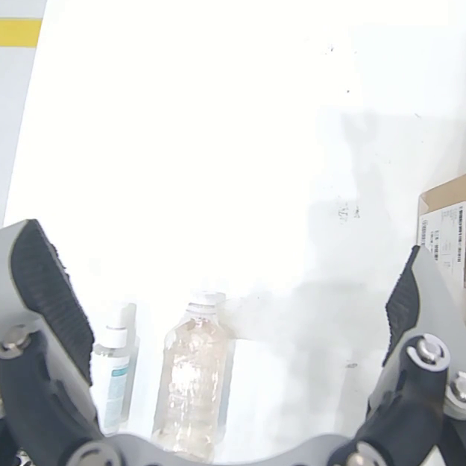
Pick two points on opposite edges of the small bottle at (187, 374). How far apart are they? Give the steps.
Physical size ≈ 6.4 cm
Endpoints: (162, 371), (223, 379)
Size in pixels = √((223 - 162)² + (379 - 371)²) = 62 px
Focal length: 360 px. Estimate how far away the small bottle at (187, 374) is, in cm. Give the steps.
Depth = focal length × physical size / size in pixels = 360 × 6.4 / 62 = 37.2 cm
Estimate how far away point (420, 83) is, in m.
0.40
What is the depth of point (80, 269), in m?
0.42
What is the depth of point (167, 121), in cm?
42.8
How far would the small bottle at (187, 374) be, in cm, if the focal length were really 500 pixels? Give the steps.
Depth = focal length × physical size / size in pixels = 500 × 6.4 / 62 = 51.6 cm
